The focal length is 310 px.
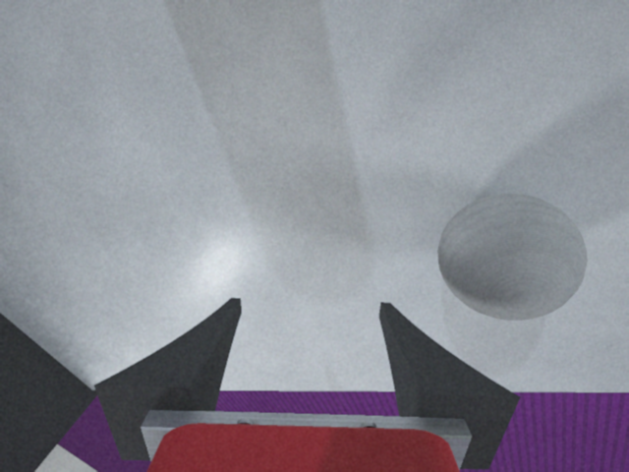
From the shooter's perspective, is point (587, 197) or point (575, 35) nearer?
point (575, 35)

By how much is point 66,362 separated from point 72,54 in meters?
0.399

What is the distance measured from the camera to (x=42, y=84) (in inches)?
7.03

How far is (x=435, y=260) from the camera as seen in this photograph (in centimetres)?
18.4

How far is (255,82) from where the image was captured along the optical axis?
0.151 metres

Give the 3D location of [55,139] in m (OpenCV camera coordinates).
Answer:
(-0.167, -0.063, 0.199)

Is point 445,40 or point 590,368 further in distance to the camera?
point 590,368

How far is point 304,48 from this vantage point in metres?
0.138

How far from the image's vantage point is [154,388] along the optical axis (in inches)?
3.42

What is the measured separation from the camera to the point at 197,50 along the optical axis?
149 mm

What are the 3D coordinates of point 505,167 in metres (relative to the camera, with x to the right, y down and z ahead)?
(0.091, -0.032, 0.146)

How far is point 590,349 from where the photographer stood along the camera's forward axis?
0.638 ft

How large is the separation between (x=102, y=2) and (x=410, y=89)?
151 millimetres

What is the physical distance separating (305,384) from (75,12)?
0.311 metres

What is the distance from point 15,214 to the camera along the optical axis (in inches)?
9.93

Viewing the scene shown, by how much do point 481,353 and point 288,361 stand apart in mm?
158

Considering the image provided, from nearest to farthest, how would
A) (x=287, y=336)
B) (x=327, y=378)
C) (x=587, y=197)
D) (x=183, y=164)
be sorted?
(x=587, y=197) → (x=183, y=164) → (x=287, y=336) → (x=327, y=378)

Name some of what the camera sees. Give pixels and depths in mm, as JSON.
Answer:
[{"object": "ball", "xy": [512, 257], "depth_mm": 115}]
